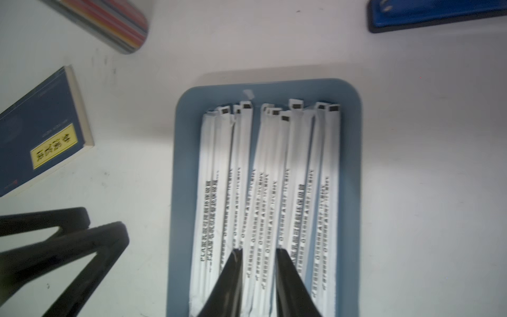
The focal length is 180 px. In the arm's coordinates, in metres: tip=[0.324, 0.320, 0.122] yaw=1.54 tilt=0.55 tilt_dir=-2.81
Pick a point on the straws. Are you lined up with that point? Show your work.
Straws: at (268, 192)
Where the gripper would land: (273, 211)
Error right in the image ≈ -0.006 m
Error up in the image ≈ 0.020 m
Image right, in the arm's axes = (cos(yaw), sin(yaw)) = (cos(1.54), sin(1.54)) = (0.031, 1.000)
Image up, in the arm's axes = (-sin(yaw), cos(yaw)) = (-1.000, 0.031)
Move = error right · image right + error up · image up = -0.006 · (0.031, 1.000) + 0.020 · (-1.000, 0.031) = (-0.020, -0.005) m
Goal = tip + move = (0.324, 0.320) + (-0.020, -0.005) = (0.304, 0.315) m
Length of the move = √((-0.020)² + (-0.005)²) = 0.021 m
Lined up (within 0.02 m)? 0.021 ≥ 0.02, so no
